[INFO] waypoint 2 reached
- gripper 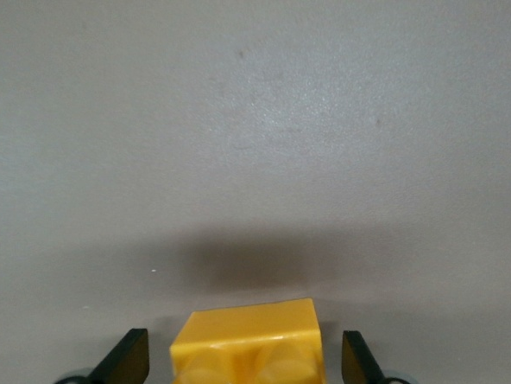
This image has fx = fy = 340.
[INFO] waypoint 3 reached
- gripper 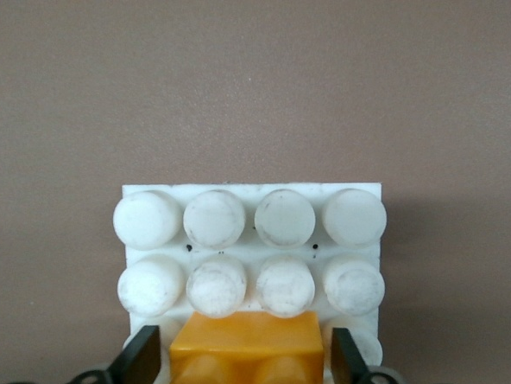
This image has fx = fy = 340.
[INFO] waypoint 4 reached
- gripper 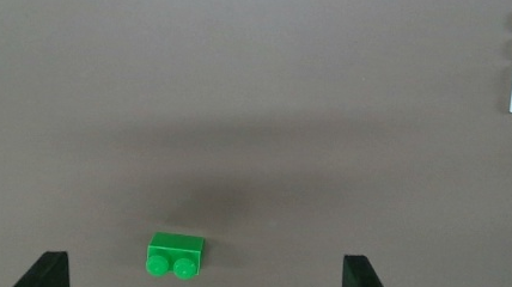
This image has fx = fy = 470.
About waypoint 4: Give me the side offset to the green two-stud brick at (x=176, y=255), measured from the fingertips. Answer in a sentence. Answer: Compared with the fingertips, the green two-stud brick at (x=176, y=255) sits off to the side by 6.1 centimetres to the left.
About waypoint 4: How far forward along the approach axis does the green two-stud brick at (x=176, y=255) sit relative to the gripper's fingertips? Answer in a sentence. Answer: Depth-wise, along the approach, the green two-stud brick at (x=176, y=255) lies in front of the fingers by 36.2 centimetres.
